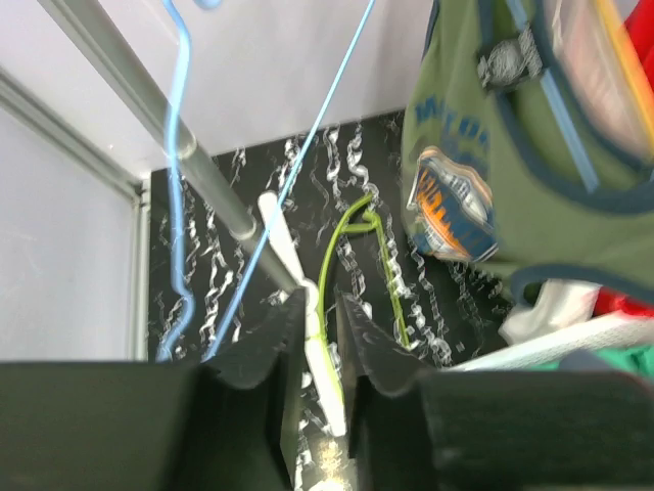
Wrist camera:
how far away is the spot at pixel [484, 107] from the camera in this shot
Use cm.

about 35.7 cm

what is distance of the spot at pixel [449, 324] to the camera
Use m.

about 0.545 m

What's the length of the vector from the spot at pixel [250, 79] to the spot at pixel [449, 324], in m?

about 0.453 m

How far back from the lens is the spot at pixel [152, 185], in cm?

about 73.1 cm

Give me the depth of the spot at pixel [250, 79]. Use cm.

about 58.5 cm

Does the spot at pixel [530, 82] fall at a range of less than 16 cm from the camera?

no

